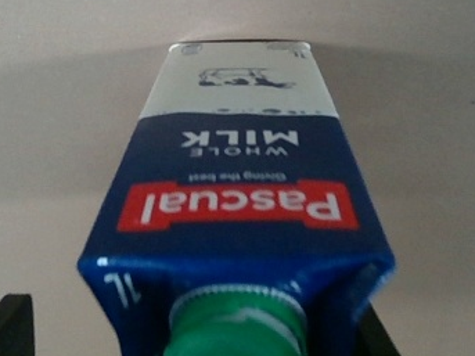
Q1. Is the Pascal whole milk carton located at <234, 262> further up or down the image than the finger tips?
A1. up

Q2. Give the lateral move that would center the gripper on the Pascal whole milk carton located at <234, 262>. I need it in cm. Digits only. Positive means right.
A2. 1.3

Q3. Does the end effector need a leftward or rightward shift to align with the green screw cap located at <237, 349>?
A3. right

